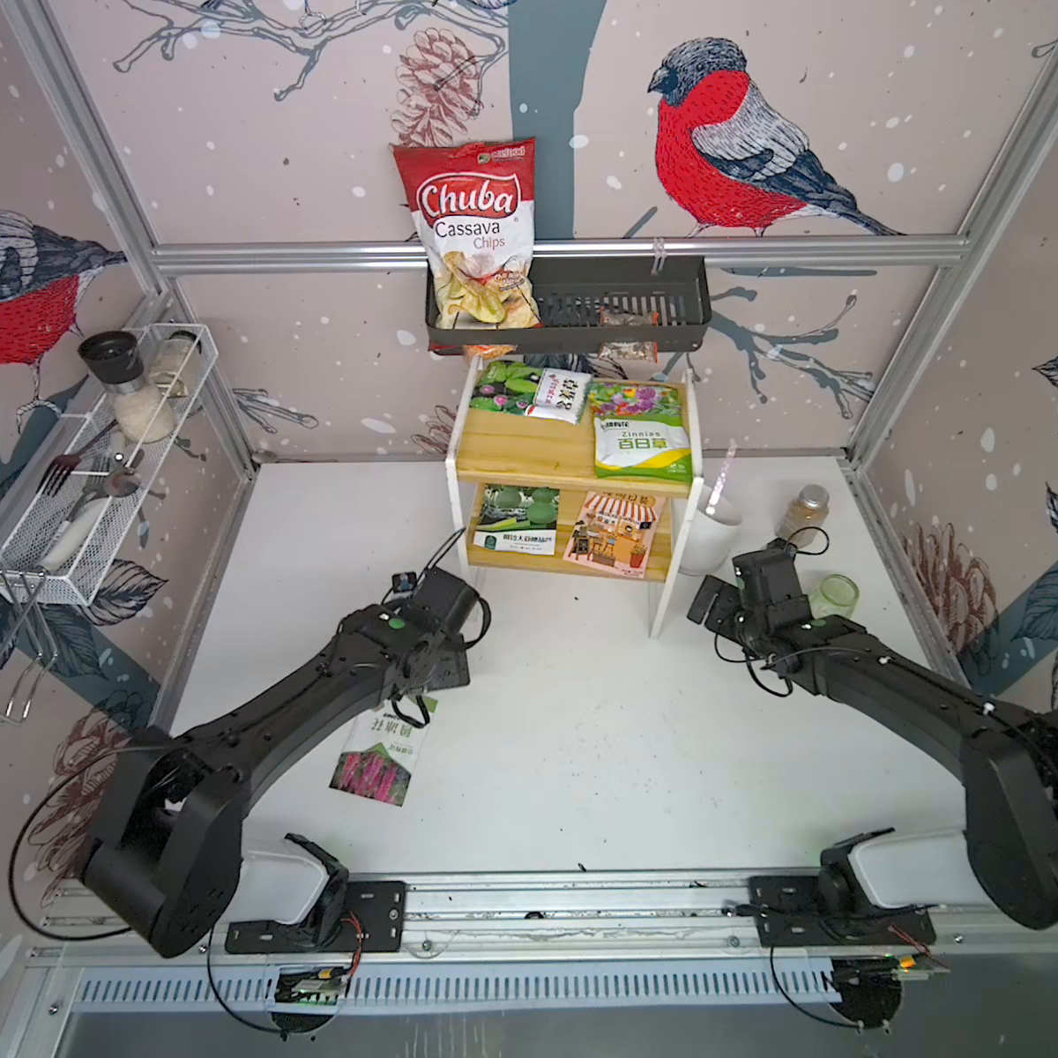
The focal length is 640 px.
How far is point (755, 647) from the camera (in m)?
0.741
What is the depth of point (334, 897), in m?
0.656
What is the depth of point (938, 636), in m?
1.043
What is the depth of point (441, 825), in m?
0.819
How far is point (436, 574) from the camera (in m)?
0.700
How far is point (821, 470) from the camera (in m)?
1.224
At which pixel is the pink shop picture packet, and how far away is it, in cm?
(617, 532), 91.0 cm
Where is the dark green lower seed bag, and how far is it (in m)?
(523, 521), 0.929 m
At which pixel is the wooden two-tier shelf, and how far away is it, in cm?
(563, 474), 75.5 cm
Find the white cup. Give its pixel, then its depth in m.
(727, 512), 1.028 m
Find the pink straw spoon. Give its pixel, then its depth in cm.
(715, 495), 103.5 cm
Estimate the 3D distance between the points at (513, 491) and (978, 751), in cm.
64.4
